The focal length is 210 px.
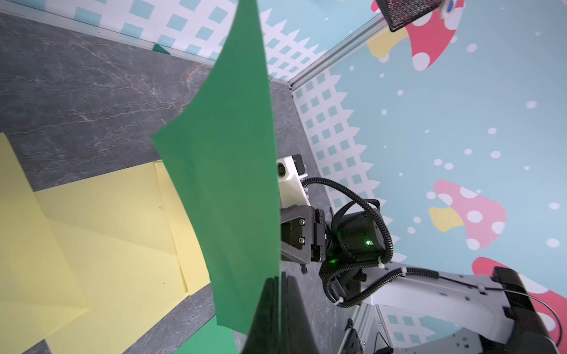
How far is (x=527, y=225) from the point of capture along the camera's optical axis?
54.3cm

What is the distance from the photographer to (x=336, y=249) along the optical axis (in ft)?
1.132

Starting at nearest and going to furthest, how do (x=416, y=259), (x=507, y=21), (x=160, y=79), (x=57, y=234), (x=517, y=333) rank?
(x=57, y=234)
(x=517, y=333)
(x=160, y=79)
(x=507, y=21)
(x=416, y=259)

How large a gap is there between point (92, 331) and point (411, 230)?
0.761 metres

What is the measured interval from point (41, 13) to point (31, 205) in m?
0.250

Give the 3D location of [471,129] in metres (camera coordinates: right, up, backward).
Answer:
(0.489, 0.116, -0.566)

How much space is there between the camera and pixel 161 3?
337mm

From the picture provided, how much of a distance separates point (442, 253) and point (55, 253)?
844 millimetres

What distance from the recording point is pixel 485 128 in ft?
1.808

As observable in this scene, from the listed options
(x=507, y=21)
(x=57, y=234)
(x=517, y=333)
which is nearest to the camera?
(x=57, y=234)

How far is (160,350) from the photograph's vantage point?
26.7cm

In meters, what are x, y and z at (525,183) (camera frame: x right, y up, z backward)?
(0.585, -0.015, -0.530)

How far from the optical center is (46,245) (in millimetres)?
216

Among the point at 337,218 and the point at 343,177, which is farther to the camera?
the point at 343,177

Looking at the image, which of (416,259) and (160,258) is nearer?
(160,258)

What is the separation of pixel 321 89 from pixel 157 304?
729 mm

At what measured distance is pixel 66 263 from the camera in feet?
0.733

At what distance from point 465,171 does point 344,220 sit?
476 millimetres

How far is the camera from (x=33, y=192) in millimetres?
217

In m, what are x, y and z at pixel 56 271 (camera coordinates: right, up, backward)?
(-0.235, -0.091, -0.216)

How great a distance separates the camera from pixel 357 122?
71.8 centimetres

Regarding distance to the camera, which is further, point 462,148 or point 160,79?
point 462,148

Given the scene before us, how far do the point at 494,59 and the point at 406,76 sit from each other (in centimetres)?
18.5
